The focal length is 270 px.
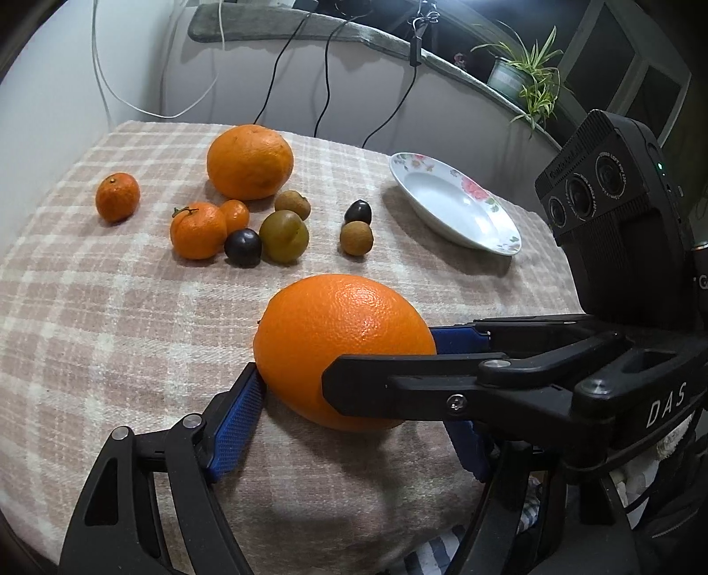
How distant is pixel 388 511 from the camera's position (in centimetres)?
10.1

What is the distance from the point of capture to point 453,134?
513 mm

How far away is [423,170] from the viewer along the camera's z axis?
1.032 ft

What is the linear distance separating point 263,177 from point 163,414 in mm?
168

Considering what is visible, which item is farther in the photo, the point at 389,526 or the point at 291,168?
the point at 291,168

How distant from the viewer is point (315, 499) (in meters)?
0.097

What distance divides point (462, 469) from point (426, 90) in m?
0.604

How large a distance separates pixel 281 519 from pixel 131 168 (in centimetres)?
30.5

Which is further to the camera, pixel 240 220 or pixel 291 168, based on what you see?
pixel 291 168

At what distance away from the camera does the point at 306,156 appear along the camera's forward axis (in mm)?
281

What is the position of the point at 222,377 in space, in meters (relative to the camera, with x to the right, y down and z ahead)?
(-0.061, 0.040, 0.117)

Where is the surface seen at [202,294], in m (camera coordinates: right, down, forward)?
(-0.084, 0.000, 0.140)

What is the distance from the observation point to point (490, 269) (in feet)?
0.870

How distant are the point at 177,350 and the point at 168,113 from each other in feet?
1.741

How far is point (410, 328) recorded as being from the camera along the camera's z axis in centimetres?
9.4

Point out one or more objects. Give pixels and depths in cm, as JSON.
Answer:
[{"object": "white flowered plate", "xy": [456, 204], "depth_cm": 31.9}, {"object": "green plum", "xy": [282, 236], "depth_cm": 16.2}, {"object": "large orange", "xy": [341, 349], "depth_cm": 8.5}]

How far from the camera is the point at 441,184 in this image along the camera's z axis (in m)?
0.324

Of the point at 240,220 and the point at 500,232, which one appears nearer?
the point at 240,220
